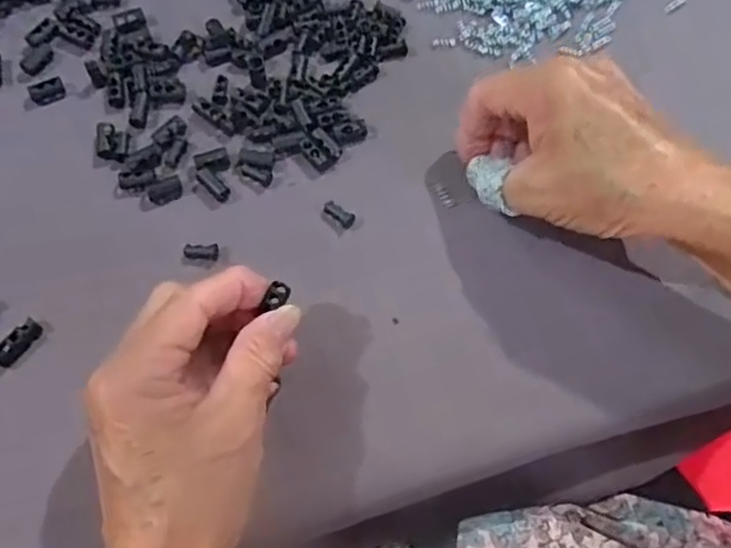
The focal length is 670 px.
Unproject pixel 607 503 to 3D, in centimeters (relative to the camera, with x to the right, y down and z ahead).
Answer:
(13.6, 12.9, 38.0)

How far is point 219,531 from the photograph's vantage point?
24.1cm

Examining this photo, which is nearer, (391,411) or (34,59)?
(391,411)

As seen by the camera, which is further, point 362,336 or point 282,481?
point 362,336

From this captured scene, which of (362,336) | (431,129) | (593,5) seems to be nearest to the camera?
(362,336)

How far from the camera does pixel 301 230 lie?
13.33 inches

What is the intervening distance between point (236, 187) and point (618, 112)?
0.19 meters

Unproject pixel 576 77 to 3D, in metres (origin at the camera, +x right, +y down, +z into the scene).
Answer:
(0.091, -0.085, 0.289)

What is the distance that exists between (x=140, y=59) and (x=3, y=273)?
139 mm

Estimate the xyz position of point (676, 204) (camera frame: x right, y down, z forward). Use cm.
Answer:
(12.3, -2.7, 26.6)

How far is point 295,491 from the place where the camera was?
0.29 m

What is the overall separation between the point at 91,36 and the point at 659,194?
0.32 m

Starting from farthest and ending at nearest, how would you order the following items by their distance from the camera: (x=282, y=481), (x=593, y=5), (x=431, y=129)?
(x=593, y=5), (x=431, y=129), (x=282, y=481)

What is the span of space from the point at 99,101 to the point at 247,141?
8.8cm

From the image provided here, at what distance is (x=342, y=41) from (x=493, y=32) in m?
0.09

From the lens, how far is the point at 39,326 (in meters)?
0.32

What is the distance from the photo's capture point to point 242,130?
0.36 meters

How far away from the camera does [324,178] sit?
35.3 centimetres

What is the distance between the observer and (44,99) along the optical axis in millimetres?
367

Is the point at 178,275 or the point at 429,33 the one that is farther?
the point at 429,33

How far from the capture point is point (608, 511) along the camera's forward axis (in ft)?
1.24

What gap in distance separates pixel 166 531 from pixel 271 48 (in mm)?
268

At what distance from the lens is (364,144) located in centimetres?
36.1
